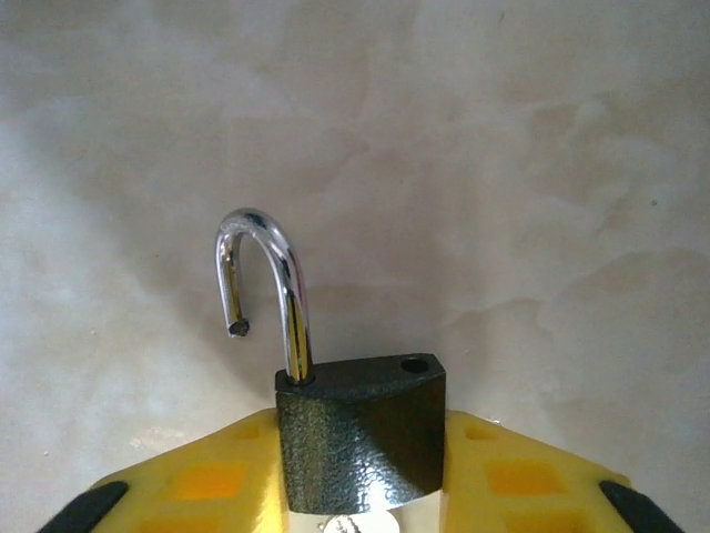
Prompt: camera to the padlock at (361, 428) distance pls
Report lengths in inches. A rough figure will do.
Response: 3 in

